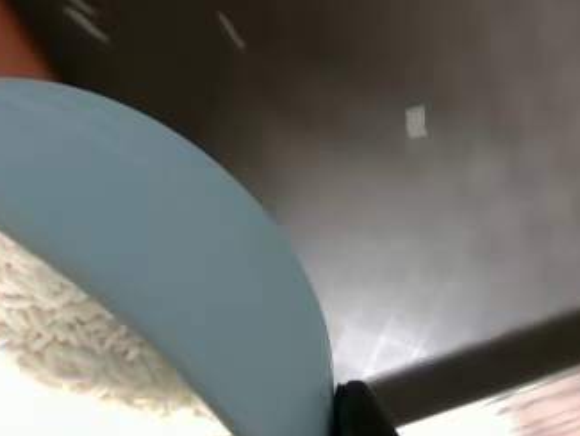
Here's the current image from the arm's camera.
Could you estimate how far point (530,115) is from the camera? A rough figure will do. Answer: Around 18 cm.
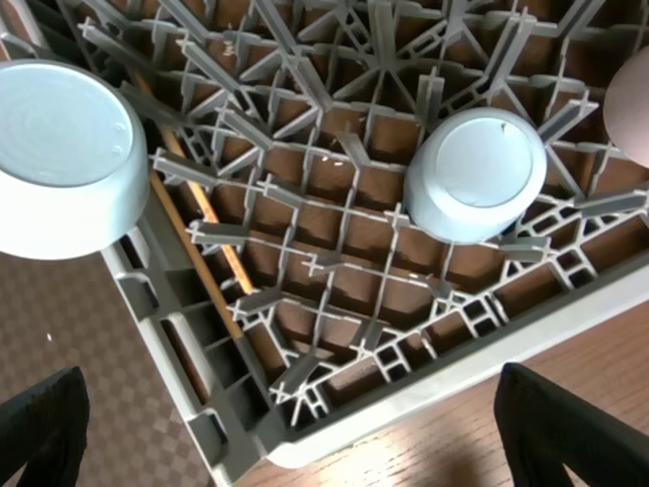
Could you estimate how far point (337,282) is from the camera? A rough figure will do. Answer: Around 33 cm.
